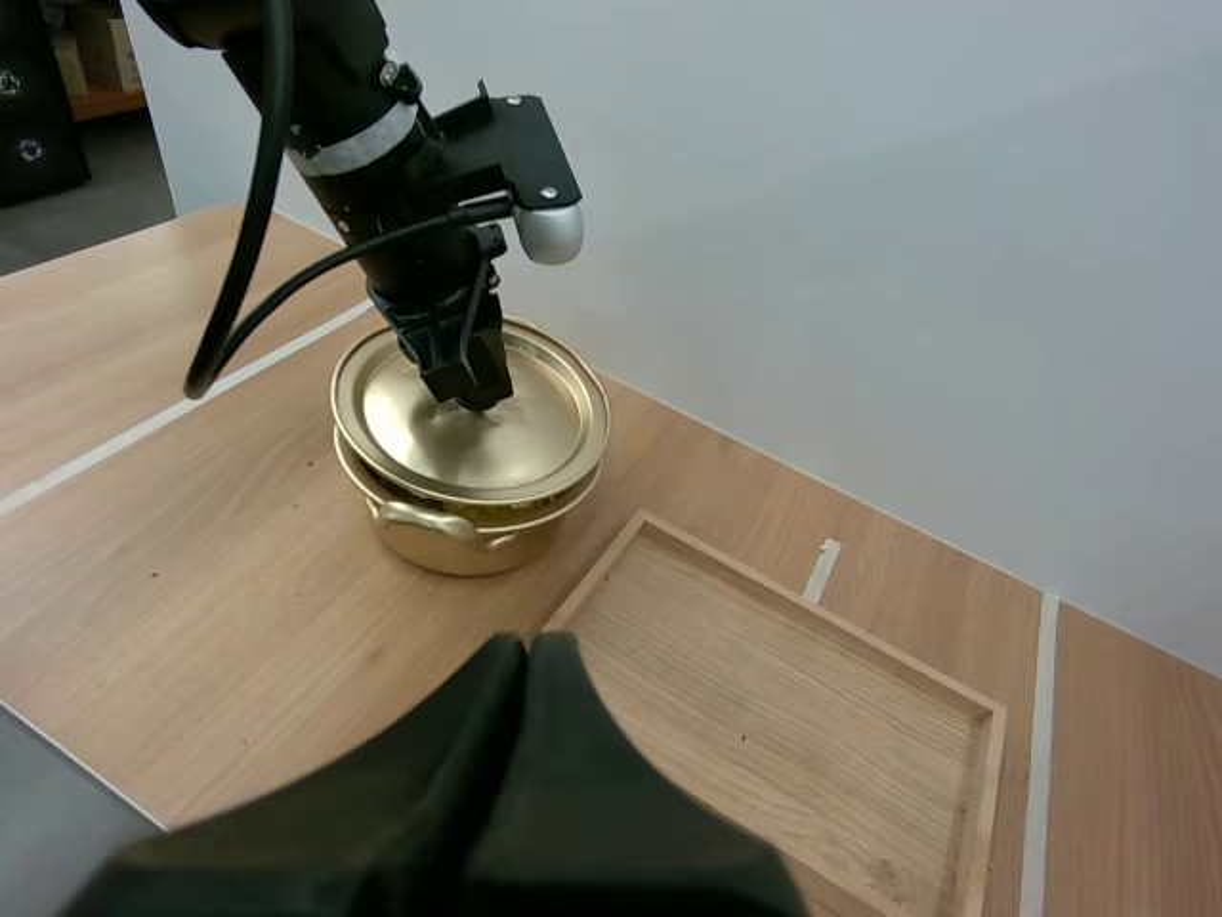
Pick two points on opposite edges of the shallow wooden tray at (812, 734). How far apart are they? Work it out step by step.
Actual size ~ 25.9 cm
Edges: (557, 614), (988, 853)
Size in pixels = sqrt((988 - 557)**2 + (853 - 614)**2) = 493 px
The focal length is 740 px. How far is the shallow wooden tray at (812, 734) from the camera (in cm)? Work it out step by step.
Depth = focal length * actual size / size in pixels = 740 * 25.9 / 493 = 38.9 cm
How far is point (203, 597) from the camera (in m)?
0.421
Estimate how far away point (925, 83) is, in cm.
42.0
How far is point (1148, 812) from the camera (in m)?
0.441
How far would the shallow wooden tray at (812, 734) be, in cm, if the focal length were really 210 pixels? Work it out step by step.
Depth = focal length * actual size / size in pixels = 210 * 25.9 / 493 = 11.0 cm
